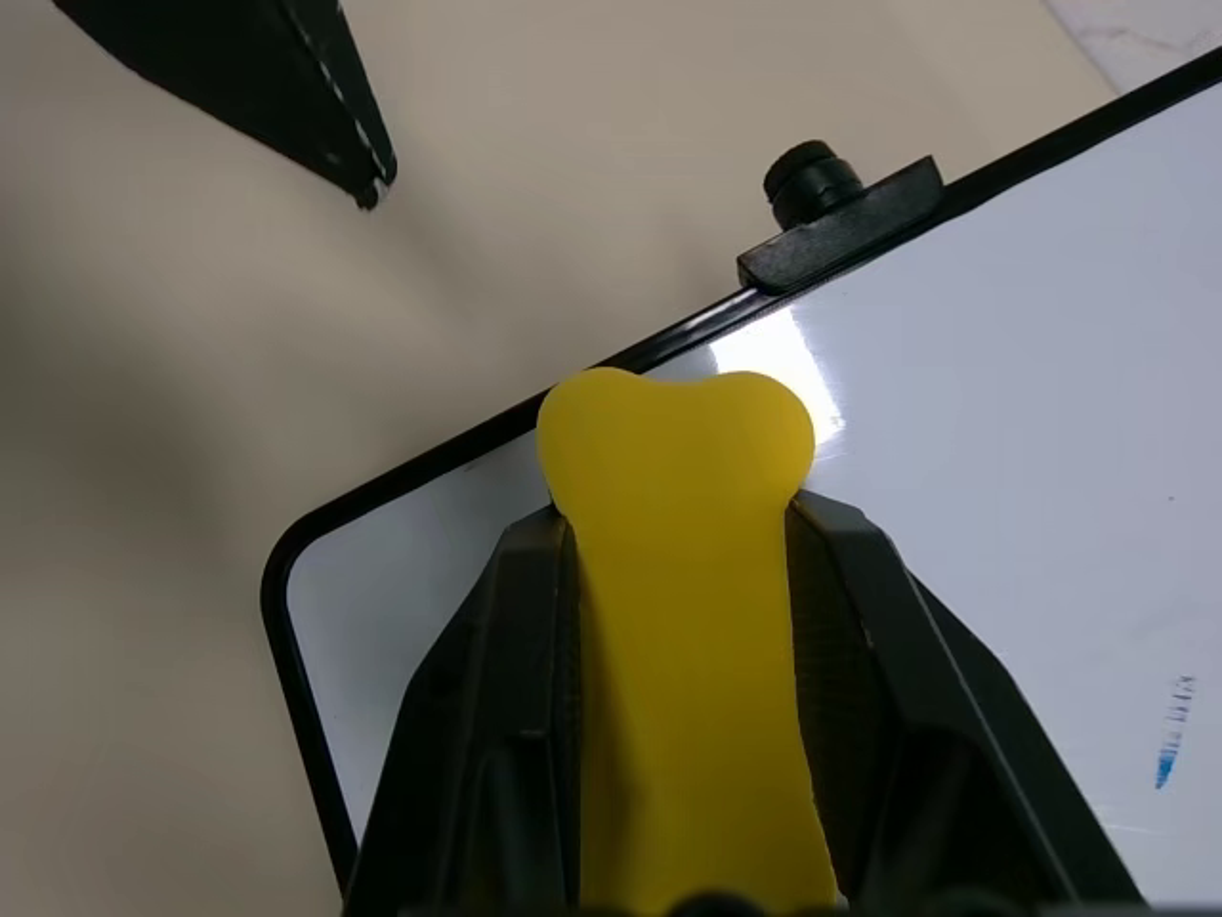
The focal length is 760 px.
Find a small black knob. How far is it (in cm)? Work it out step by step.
Location: (820, 180)
Edges: (770, 203), (845, 161)
Apparent span = √((845 − 770)² + (203 − 161)²) = 86 px
Physical span ≈ 1.2 cm
Depth = focal length × physical span ÷ apparent span = 760 × 1.2 ÷ 86 = 10.6 cm
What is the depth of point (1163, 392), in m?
0.10
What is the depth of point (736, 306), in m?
0.11
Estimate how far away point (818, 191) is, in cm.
11.2
